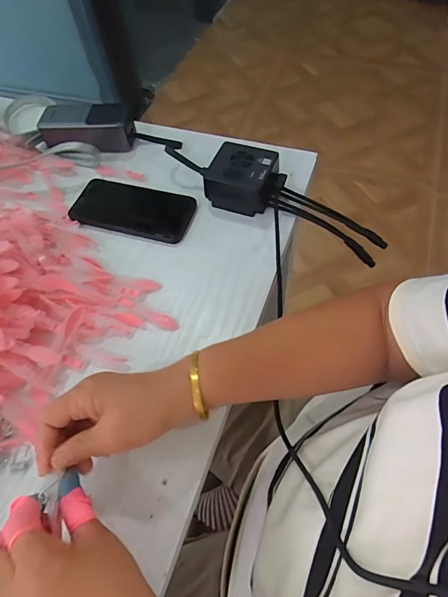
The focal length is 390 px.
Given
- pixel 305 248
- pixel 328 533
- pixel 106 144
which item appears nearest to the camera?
pixel 328 533

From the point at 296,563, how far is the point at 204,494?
307mm

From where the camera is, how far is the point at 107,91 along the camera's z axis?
161.4 cm

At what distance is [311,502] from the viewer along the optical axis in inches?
12.87

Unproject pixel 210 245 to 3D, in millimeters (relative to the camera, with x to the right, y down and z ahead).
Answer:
(-18, -67, 484)

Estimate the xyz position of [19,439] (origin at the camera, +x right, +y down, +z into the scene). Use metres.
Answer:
(-0.191, 0.130, 0.371)

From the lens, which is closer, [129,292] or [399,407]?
[399,407]

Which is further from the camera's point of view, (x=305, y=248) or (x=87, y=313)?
(x=305, y=248)

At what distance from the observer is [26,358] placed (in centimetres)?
39.2

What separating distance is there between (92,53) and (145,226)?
1.384 metres

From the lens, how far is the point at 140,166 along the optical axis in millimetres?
563

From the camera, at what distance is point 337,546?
10.93 inches

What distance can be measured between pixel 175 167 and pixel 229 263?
0.621 ft

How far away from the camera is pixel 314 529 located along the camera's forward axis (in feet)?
1.007

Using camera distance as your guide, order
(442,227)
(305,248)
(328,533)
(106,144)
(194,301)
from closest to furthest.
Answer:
(328,533) → (194,301) → (106,144) → (305,248) → (442,227)

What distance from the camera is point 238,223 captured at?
49.1cm

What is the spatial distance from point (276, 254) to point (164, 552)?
0.306m

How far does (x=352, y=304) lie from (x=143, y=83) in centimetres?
202.3

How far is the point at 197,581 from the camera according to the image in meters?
0.449

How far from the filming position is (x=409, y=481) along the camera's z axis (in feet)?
0.810

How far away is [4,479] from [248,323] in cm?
26.6

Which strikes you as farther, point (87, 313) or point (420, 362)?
point (87, 313)

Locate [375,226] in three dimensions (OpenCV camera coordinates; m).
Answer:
(0.598, -0.290, 1.548)
